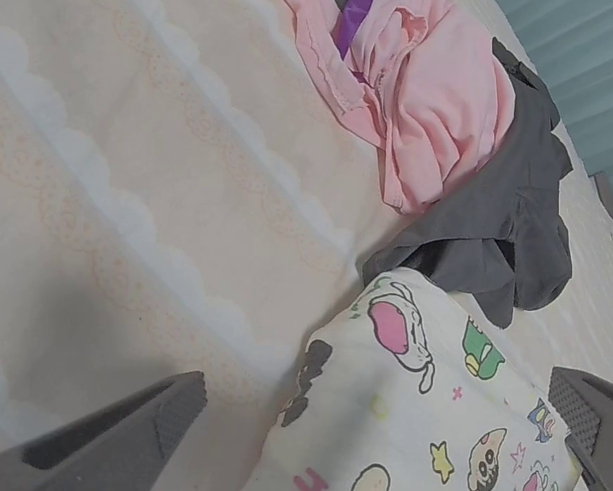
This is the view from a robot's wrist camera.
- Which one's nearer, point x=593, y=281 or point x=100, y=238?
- Point x=100, y=238
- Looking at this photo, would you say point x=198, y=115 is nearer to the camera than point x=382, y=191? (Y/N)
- Y
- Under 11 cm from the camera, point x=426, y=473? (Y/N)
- N
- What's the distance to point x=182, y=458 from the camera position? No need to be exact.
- About 13 cm
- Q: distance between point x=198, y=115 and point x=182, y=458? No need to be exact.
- About 15 cm
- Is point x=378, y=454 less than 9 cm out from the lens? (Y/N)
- N
